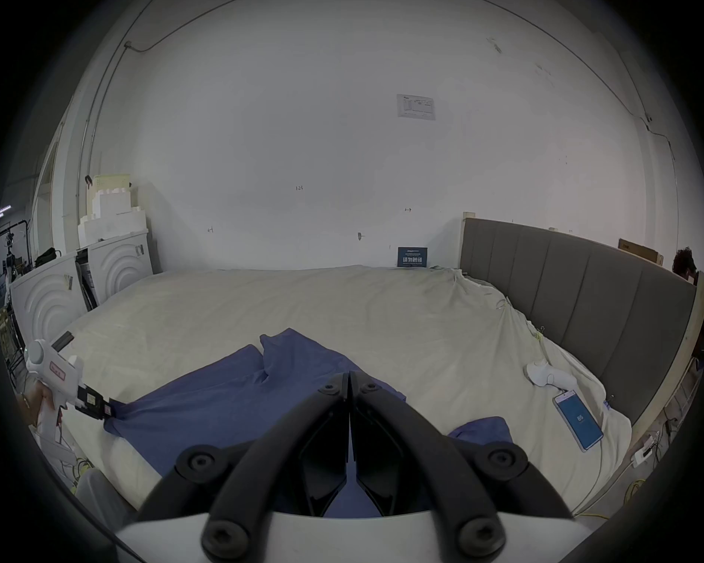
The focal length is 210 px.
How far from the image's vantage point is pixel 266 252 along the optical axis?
1203 millimetres

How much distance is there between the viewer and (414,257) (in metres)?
1.188

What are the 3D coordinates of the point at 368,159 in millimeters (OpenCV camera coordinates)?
(87, -658, 1025)

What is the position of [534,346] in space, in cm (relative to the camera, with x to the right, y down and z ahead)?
(47.4, 16.7, 39.8)

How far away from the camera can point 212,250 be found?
120.6 centimetres

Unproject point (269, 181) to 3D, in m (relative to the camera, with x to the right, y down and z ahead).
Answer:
(-0.475, -0.571, 1.071)

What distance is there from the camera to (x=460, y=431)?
25.1 cm

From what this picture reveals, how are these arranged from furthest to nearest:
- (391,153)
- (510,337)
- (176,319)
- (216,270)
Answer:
(216,270)
(391,153)
(176,319)
(510,337)

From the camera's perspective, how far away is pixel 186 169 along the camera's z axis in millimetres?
1024

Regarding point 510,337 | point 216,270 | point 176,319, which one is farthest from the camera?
point 216,270

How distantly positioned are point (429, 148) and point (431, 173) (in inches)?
5.88

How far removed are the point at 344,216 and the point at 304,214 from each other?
0.735 feet

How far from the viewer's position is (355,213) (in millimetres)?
1123

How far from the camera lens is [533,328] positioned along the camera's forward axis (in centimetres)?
44.0

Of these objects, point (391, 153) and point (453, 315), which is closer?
point (453, 315)

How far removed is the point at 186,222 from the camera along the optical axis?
1.146 meters

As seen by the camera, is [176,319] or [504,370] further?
[176,319]

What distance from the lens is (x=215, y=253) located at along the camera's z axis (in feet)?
3.976

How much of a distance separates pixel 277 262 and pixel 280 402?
1.003 m

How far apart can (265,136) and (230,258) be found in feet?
2.585

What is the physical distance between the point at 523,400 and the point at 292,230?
4.013ft

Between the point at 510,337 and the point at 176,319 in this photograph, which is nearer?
the point at 510,337

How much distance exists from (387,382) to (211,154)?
1532 mm
